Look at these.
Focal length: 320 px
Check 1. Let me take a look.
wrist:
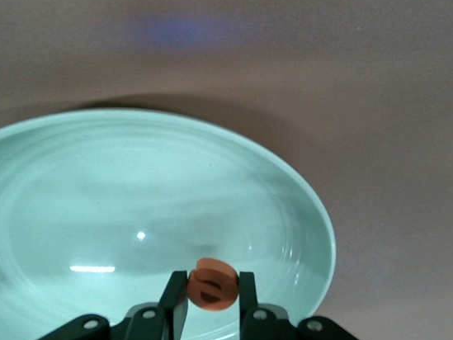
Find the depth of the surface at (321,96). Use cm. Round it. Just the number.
14
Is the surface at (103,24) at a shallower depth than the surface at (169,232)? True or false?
True
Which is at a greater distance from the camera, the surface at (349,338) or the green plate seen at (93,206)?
green plate seen at (93,206)
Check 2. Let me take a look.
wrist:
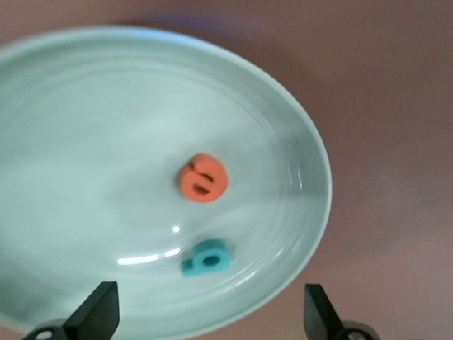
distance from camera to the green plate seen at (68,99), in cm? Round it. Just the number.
14
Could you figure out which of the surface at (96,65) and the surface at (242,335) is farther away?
surface at (242,335)
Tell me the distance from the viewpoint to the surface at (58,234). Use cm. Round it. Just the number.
18
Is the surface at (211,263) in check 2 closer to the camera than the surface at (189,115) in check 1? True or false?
False
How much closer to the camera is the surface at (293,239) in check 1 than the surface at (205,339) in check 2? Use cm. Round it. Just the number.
10
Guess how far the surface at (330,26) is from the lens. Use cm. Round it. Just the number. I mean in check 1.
12
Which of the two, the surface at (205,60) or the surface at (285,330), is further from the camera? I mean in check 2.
surface at (285,330)
